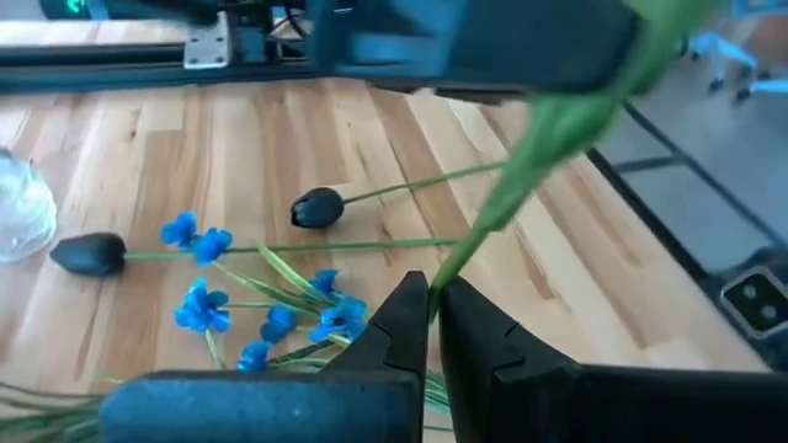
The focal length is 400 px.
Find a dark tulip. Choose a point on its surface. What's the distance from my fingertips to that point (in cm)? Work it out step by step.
Where the fingertips would meet: pixel (433, 294), depth ≈ 11.0 cm
Dark tulip: pixel (89, 254), depth ≈ 28.9 cm
Ahead = object depth − fingertip depth = 28.9 − 11.0 = 17.9 cm
Right of the fingertips ≈ -23.5 cm
Down from the fingertips ≈ 0.2 cm
Total distance = √(ahead² + right² + down²) = √(17.9² + (-23.5)² + 0.2²) = 29.5 cm
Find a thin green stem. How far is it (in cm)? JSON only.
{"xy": [209, 334], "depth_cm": 28.6}
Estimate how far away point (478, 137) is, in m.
0.467
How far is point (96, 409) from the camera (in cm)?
23.8
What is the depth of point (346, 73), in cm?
11.1
